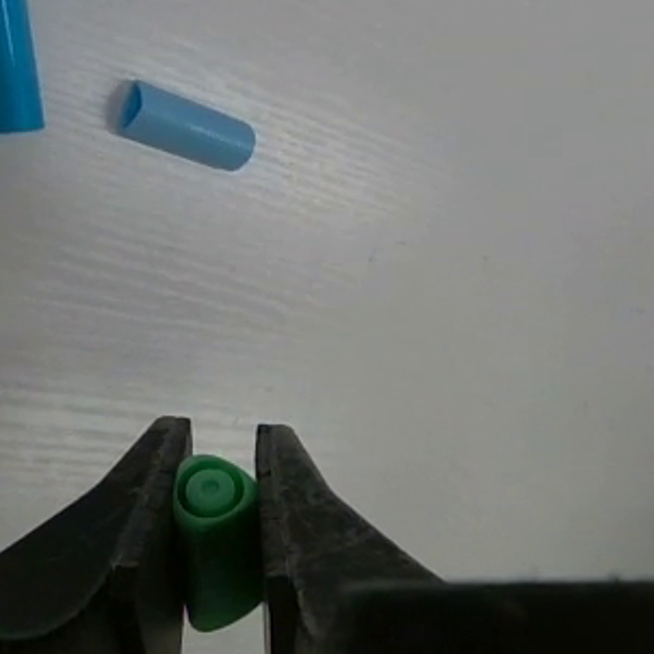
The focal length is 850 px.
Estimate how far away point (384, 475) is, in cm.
25.6
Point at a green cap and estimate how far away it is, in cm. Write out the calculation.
Location: (215, 494)
Endpoints: (211, 456), (225, 625)
Size in the image = sqrt((225 - 211)^2 + (625 - 456)^2) = 170 px
Real size: about 2.5 cm
Distance from the camera = focal length * real size / size in the image = 850 * 2.5 / 170 = 12.5 cm
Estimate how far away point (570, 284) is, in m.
0.272
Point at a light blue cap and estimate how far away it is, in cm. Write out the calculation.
Location: (161, 120)
Endpoints: (124, 105), (250, 154)
Size in the image = sqrt((250 - 124)^2 + (154 - 105)^2) = 135 px
Real size: about 3.1 cm
Distance from the camera = focal length * real size / size in the image = 850 * 3.1 / 135 = 19.5 cm
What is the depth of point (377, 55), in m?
0.218
